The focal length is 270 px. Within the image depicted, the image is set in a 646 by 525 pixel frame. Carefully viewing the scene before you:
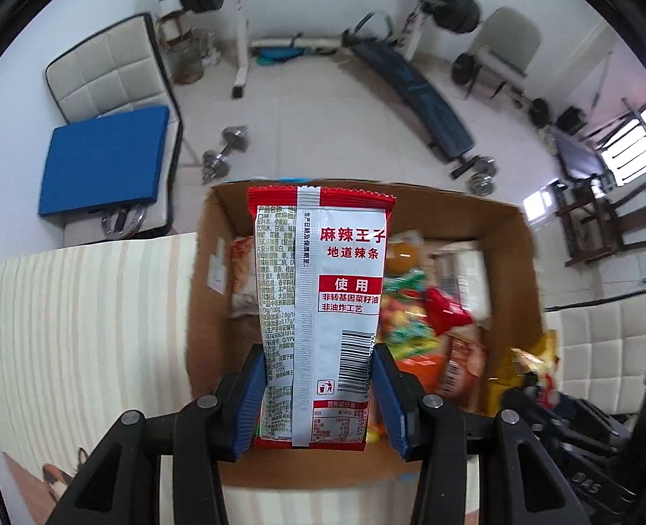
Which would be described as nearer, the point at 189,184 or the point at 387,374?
the point at 387,374

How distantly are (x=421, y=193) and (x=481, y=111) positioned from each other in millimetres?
1878

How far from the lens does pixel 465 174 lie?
1240 millimetres

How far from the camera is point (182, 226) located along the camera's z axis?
3.288 feet

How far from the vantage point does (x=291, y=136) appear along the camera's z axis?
46.04 inches

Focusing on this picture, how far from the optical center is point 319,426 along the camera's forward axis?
115mm

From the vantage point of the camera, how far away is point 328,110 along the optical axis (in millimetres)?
1243

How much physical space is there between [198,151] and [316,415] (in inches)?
50.78

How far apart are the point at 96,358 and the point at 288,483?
0.964 feet

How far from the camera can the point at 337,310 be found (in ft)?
0.360

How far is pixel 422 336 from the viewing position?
0.262 meters

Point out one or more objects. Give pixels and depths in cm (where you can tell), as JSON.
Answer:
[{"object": "striped tablecloth", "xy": [83, 323]}, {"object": "cardboard box", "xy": [520, 262], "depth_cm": 24.2}, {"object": "red-and-white snack packet", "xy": [320, 315], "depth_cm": 11.0}, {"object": "small red packet", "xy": [447, 312], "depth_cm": 25.7}]

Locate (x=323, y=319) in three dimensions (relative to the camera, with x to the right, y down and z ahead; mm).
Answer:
(0, 24, 110)

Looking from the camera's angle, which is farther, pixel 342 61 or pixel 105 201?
pixel 342 61

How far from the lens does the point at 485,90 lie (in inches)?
60.59

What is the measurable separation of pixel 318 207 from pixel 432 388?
0.859 feet

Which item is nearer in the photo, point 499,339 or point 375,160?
point 499,339

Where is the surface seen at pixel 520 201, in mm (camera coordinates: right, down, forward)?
(1180, -380, 1263)
